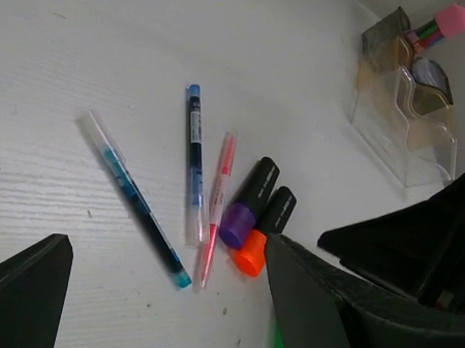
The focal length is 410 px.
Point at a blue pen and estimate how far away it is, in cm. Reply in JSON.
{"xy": [91, 122], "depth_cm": 27.9}
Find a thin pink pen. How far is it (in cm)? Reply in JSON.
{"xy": [226, 156], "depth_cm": 35.8}
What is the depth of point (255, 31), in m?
0.452
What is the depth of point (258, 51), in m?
0.444
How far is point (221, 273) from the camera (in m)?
0.322
